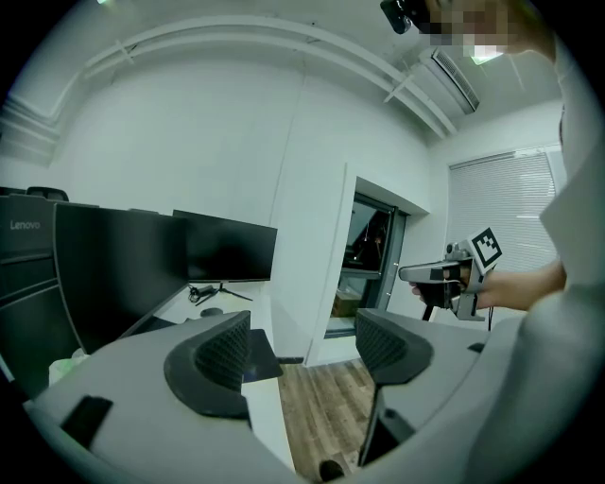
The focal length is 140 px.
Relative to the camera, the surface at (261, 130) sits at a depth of 88.7 cm.
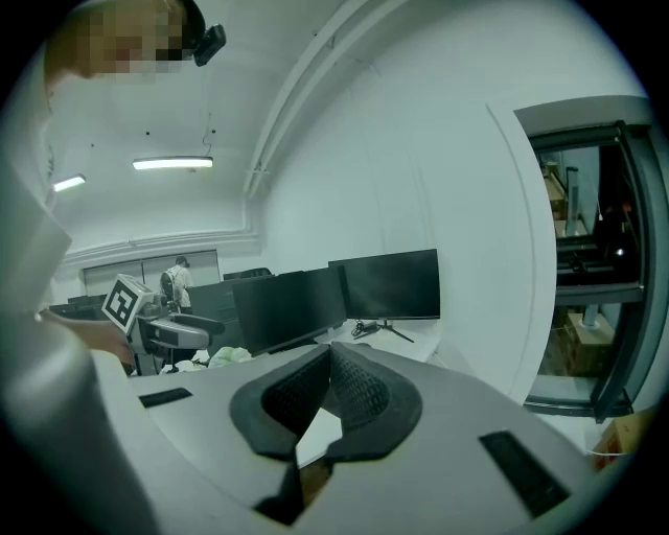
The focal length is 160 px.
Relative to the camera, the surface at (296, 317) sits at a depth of 70.2 cm.
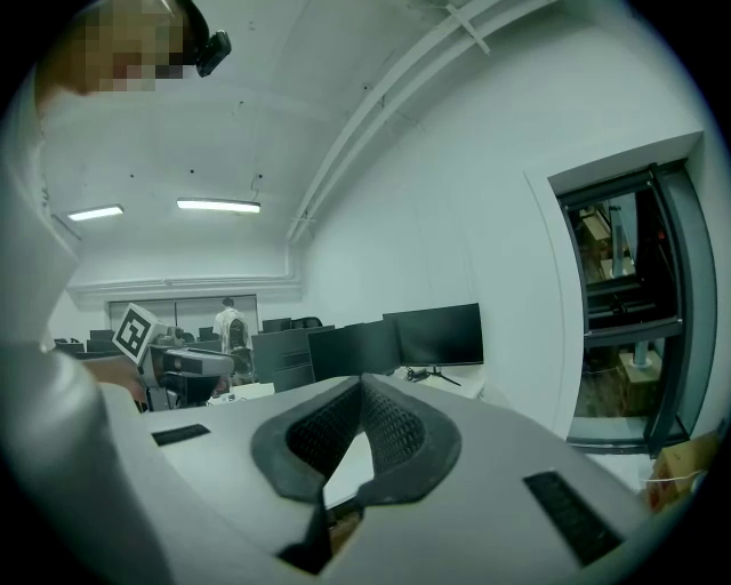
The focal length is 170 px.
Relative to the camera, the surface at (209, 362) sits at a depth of 16.8 cm.
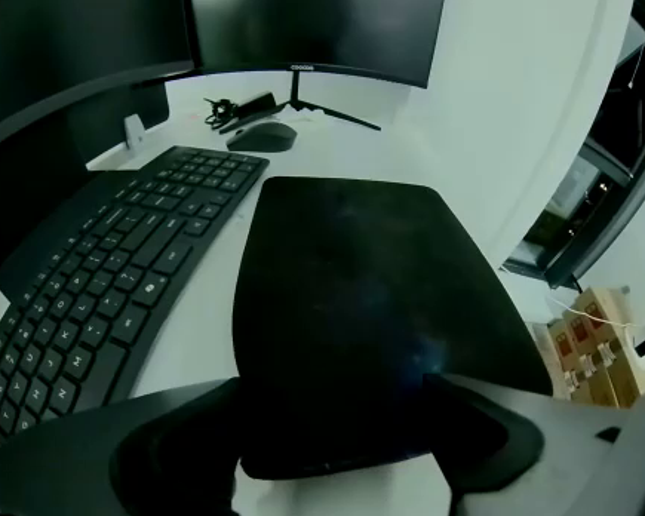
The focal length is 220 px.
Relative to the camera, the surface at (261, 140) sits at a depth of 30.1 cm.
